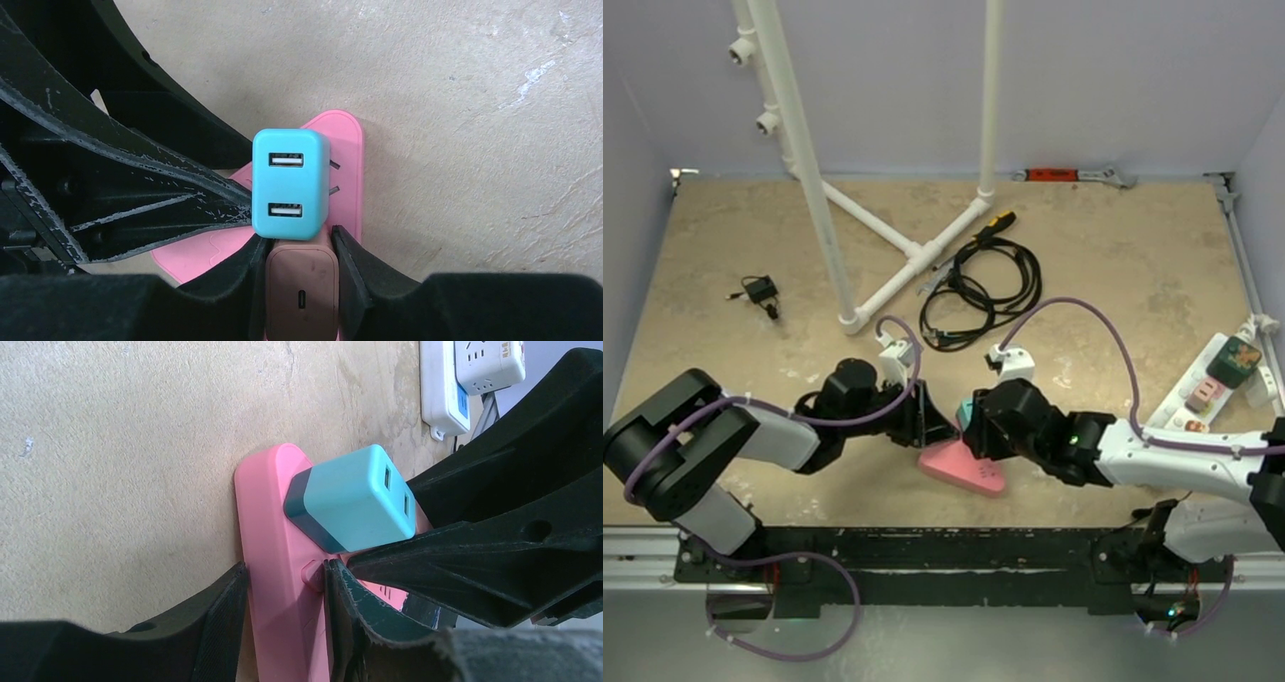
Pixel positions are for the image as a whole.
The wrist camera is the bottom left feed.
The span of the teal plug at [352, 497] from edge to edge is 5 centimetres.
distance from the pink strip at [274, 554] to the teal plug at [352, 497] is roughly 5 centimetres
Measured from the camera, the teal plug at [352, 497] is 12 centimetres away.
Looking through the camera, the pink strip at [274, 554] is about 14 centimetres away.
